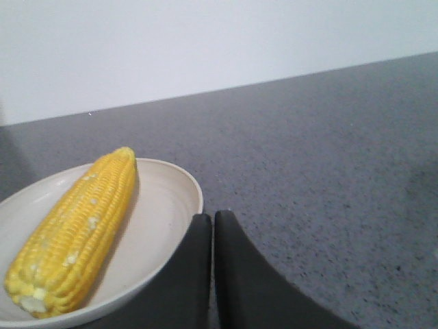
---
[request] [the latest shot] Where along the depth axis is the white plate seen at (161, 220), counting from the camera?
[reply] approximately 286 mm
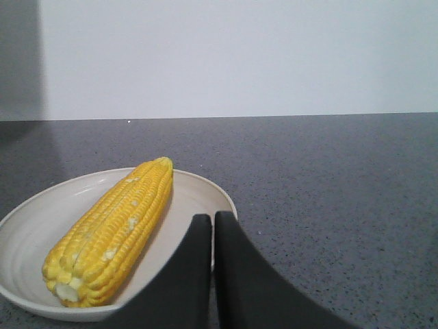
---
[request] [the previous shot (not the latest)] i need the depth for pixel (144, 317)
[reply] approximately 61 mm
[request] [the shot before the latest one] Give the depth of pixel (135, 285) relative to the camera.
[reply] approximately 200 mm
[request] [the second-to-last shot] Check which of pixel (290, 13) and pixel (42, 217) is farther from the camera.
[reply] pixel (290, 13)
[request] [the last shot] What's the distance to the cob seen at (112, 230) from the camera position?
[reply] approximately 245 mm
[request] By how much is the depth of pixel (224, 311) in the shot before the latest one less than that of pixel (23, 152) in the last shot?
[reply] 406 mm
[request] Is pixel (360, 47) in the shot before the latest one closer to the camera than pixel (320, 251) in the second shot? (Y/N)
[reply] N
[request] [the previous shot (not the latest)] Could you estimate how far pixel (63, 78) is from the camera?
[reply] approximately 594 mm
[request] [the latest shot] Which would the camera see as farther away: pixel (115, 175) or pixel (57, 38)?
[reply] pixel (57, 38)
